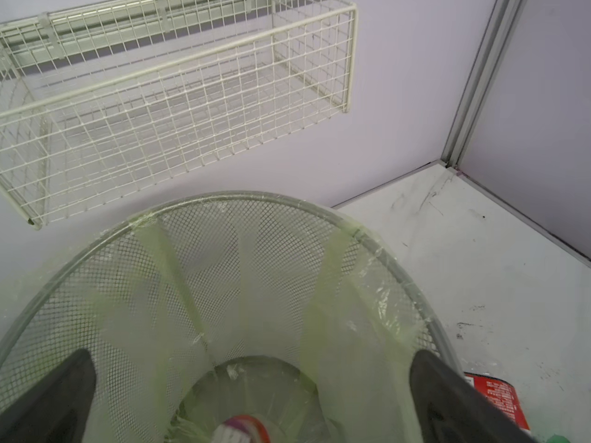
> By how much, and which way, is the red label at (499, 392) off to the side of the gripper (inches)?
10.6 right
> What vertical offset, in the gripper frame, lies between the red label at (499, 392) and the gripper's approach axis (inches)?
10.0 down
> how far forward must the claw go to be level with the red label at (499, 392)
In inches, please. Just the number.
5.9
